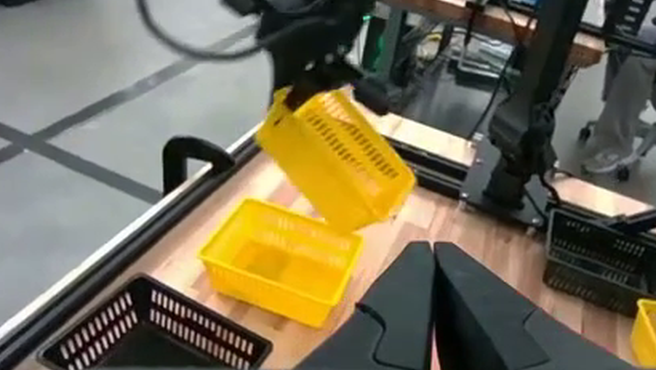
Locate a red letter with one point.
I don't see a red letter.

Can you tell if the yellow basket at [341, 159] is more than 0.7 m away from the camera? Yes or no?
No.

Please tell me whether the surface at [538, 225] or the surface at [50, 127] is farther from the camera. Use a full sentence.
Of the two, the surface at [538, 225] and the surface at [50, 127], the farther is the surface at [50, 127].

